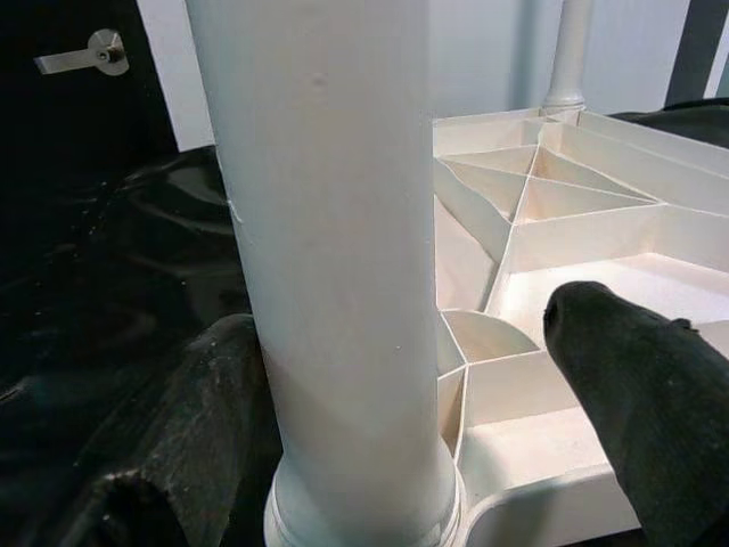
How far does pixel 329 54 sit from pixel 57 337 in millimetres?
312

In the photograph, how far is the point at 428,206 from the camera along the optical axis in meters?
0.082

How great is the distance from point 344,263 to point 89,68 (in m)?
0.851

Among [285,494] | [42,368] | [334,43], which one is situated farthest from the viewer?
[42,368]

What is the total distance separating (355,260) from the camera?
75mm

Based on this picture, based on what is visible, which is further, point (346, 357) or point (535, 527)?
point (535, 527)

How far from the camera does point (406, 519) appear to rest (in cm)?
9.9

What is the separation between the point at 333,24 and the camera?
0.060 meters

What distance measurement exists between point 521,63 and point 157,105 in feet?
1.811

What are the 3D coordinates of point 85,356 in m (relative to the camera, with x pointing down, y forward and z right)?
(0.051, 0.274, -0.172)

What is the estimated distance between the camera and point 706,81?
0.754 meters

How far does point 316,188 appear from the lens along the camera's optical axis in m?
0.070

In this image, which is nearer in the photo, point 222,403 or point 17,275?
point 222,403

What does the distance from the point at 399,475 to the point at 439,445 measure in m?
0.014

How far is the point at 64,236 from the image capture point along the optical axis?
0.439m

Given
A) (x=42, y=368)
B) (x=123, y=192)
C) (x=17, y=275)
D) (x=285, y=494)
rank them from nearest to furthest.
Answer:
(x=285, y=494) → (x=42, y=368) → (x=17, y=275) → (x=123, y=192)

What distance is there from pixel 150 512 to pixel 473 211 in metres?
0.283

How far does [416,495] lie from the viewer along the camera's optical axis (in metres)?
0.098

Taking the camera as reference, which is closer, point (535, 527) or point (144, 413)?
point (144, 413)

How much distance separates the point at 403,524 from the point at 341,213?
7.0 cm

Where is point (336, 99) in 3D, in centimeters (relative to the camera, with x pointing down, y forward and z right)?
(-2.4, 6.5, -0.5)

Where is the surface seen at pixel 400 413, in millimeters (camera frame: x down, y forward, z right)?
(27, 88, 5)

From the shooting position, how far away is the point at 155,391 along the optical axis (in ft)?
0.219
